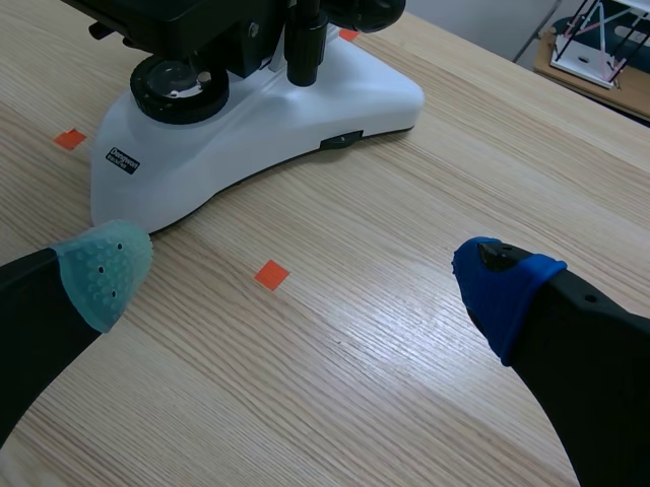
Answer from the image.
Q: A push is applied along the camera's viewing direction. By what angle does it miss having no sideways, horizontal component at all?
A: 29°.
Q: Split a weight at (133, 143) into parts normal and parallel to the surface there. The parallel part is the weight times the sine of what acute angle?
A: 23°.
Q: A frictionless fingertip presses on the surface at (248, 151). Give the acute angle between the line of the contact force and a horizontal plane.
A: 3°.
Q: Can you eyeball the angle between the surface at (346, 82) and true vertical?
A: 77°.
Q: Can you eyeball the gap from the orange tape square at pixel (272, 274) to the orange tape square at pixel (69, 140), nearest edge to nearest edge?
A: 19.5 cm.
